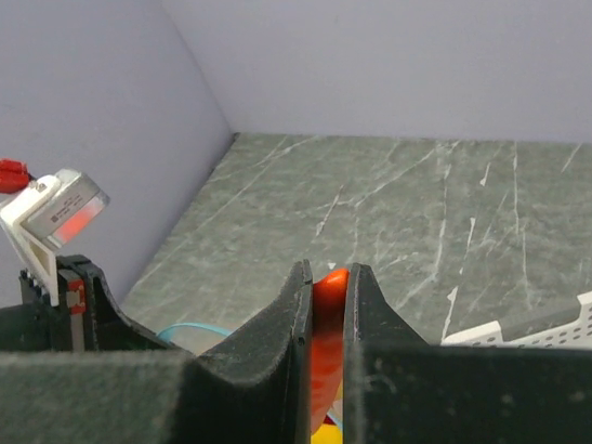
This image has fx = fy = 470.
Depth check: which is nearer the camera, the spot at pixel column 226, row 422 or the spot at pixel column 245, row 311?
The spot at pixel column 226, row 422, it seems.
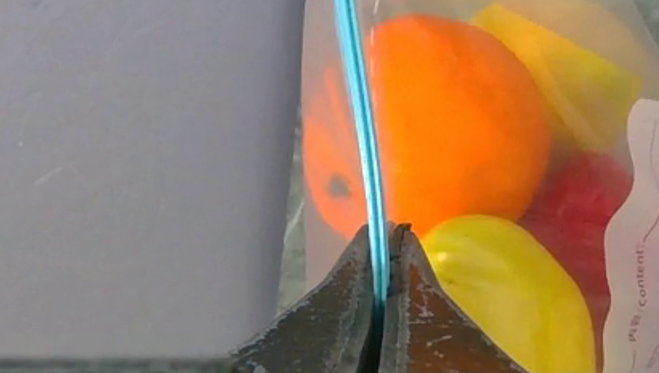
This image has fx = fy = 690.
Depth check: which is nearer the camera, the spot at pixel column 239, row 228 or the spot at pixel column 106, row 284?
The spot at pixel column 106, row 284, it seems.
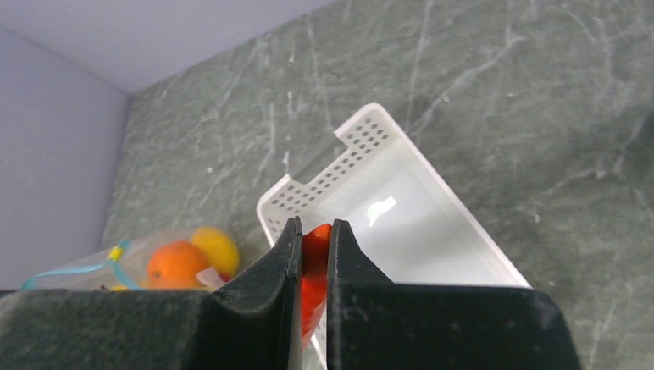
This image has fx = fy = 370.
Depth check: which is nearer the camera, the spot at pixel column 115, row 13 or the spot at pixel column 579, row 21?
The spot at pixel column 579, row 21, it seems.
